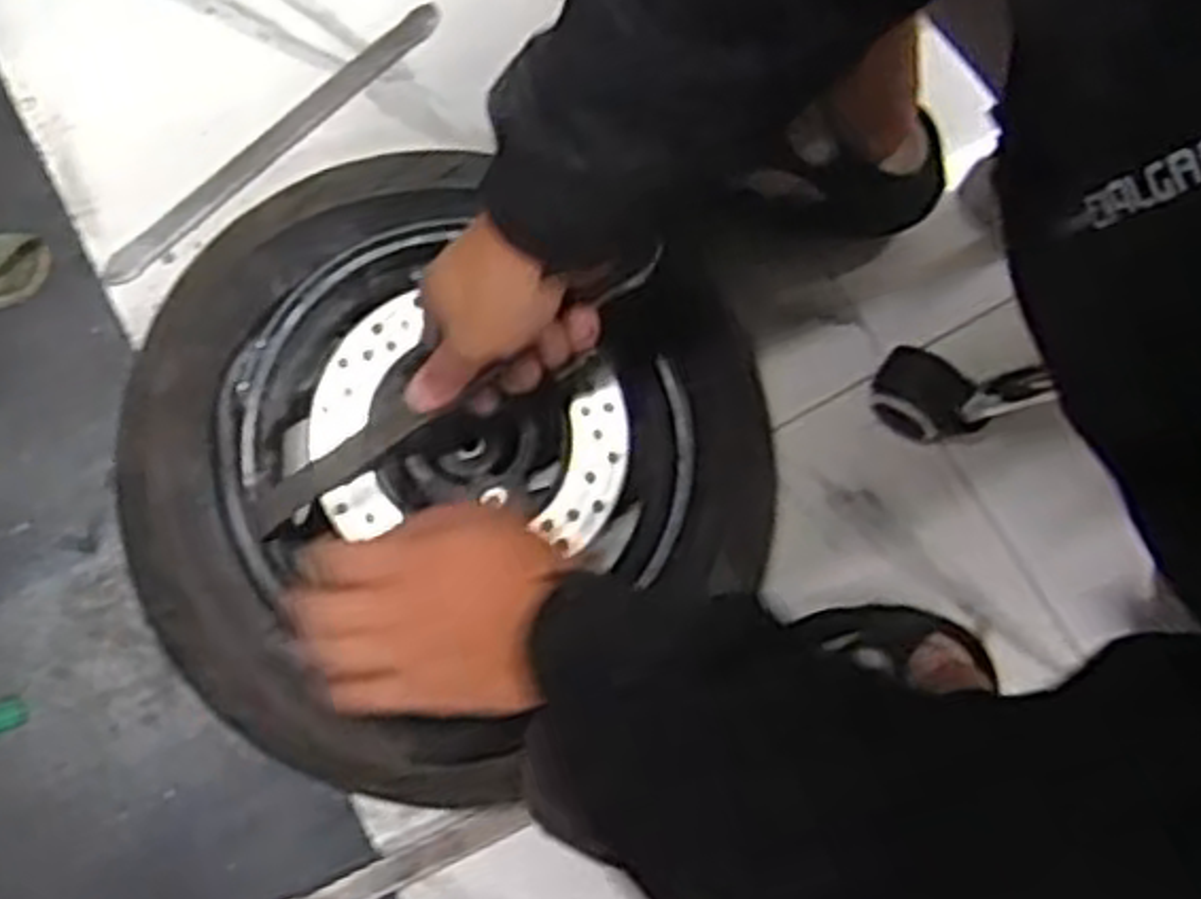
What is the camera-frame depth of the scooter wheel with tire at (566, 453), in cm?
73.0
